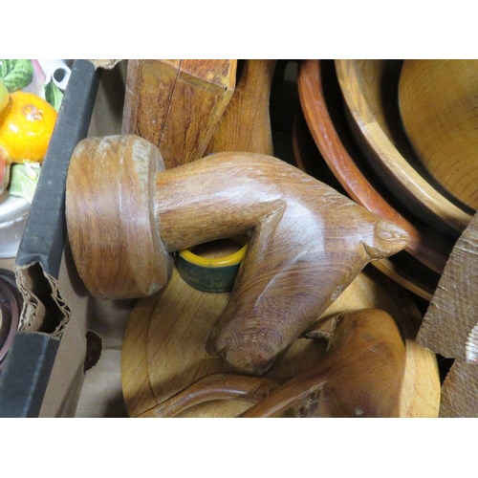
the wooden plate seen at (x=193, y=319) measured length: 24.5 cm
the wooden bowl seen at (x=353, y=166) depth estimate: 52.3 cm
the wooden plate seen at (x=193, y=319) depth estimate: 57.0 cm
